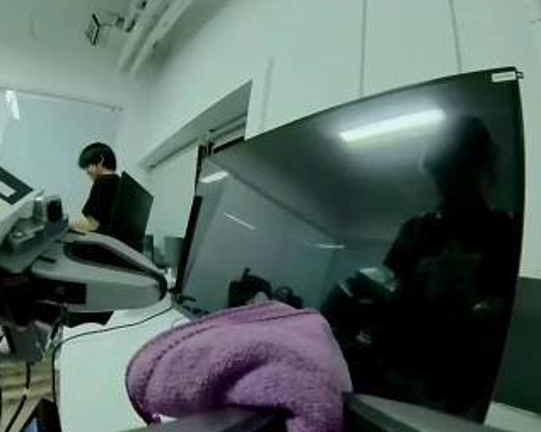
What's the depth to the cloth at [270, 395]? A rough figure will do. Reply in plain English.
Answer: Its depth is about 85 millimeters.
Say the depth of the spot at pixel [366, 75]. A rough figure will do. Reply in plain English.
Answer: Roughly 773 millimeters.
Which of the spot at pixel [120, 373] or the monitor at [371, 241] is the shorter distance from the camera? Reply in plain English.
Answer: The monitor at [371, 241], by the look of it.
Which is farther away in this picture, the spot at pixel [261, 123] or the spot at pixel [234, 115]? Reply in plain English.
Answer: The farther one is the spot at pixel [234, 115].
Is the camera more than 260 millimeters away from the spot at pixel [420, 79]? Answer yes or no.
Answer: Yes
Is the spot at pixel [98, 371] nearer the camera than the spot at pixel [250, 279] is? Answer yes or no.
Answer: No
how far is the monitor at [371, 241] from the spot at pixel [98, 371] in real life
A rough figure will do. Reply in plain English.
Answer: 587 millimeters or so.
